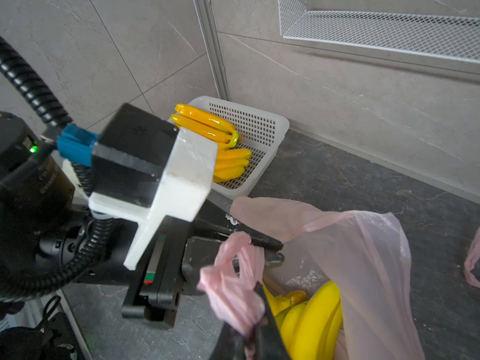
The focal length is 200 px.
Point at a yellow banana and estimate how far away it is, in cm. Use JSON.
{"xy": [211, 120], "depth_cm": 59.6}
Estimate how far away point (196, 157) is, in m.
0.089
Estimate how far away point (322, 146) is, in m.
0.598
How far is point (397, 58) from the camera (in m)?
0.404
